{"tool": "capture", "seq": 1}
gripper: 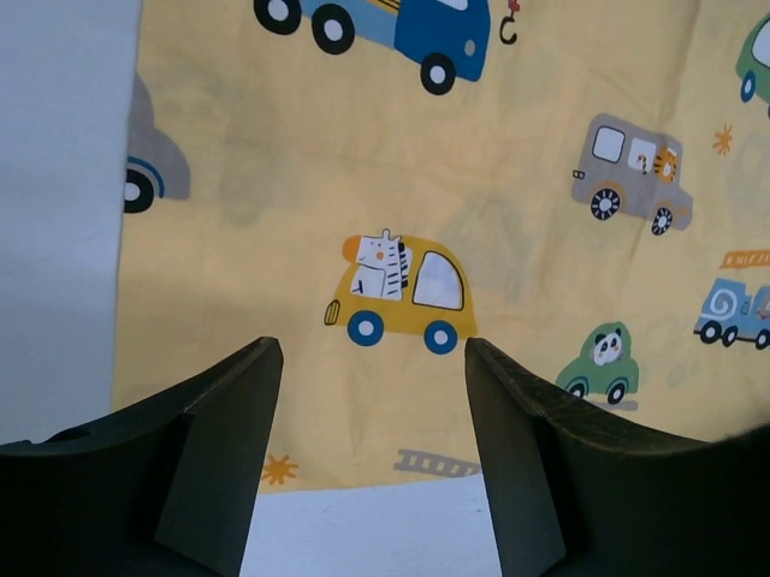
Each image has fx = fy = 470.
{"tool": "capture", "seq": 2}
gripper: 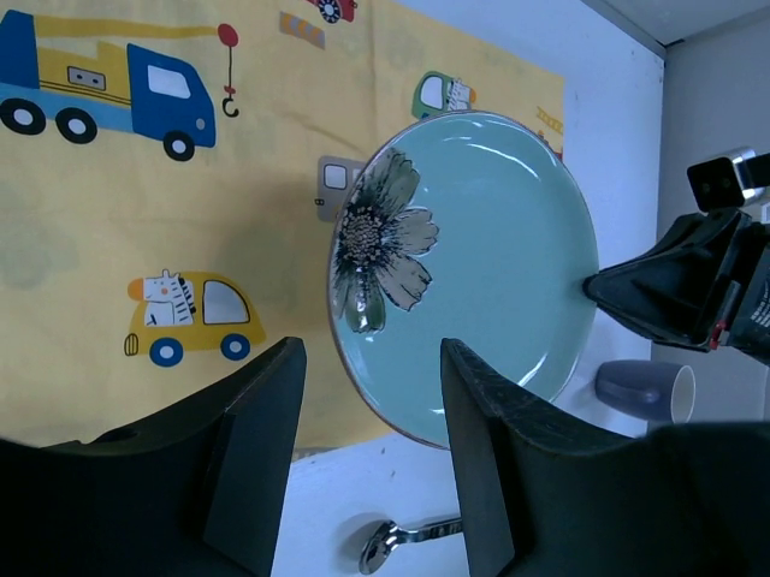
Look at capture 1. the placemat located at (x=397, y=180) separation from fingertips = 10.8 centimeters
